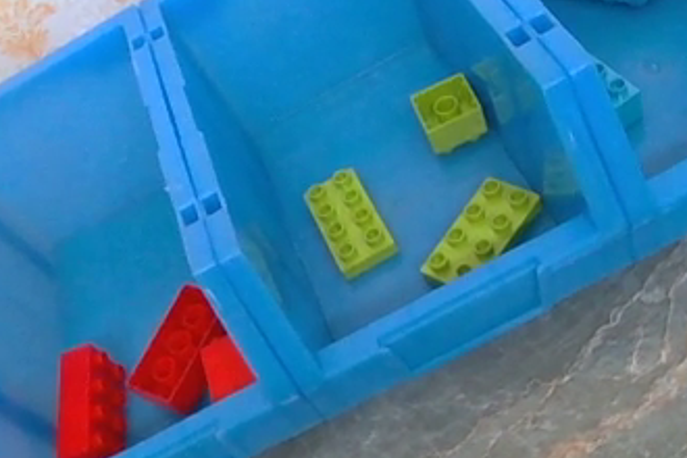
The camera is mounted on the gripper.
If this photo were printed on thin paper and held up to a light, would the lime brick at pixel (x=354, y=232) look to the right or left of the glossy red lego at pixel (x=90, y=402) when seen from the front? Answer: right
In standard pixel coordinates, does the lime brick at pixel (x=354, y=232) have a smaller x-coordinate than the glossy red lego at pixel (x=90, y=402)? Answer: no
